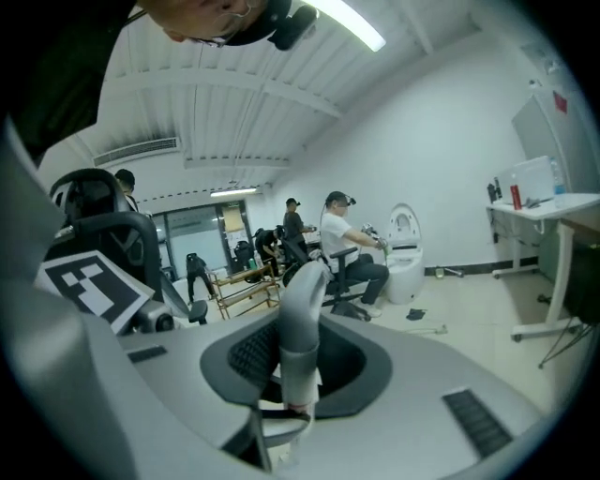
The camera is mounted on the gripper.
Who is nearer to the camera, pixel (313, 181) or pixel (335, 138)? pixel (335, 138)
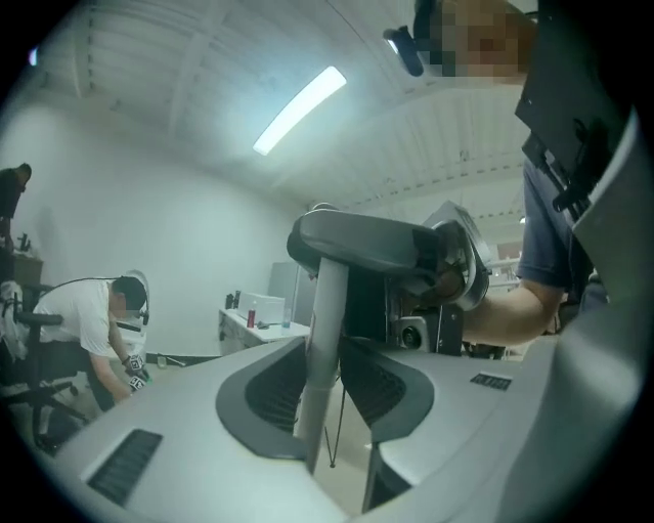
Who is nearer to the camera, the pale handle shaft at (330, 308) or pixel (208, 164)? pale handle shaft at (330, 308)
